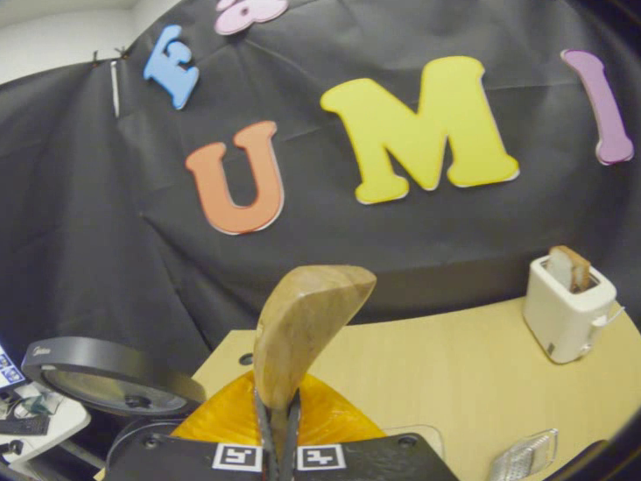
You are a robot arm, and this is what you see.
depth of the pale wooden table located at column 462, row 379 = 44.4 cm
sensor-to-pixel column 320, row 150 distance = 63.9 cm
measured depth of pixel column 294, row 235 = 73.8 cm
